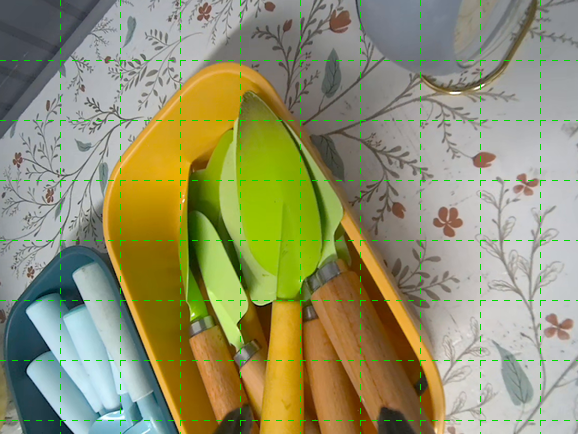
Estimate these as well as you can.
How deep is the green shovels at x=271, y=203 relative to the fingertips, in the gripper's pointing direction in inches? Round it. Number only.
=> 5
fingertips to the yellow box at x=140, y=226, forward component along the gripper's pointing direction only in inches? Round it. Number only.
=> 7
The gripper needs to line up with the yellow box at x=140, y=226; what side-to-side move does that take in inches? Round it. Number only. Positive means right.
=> -5
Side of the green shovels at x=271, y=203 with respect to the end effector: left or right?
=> left
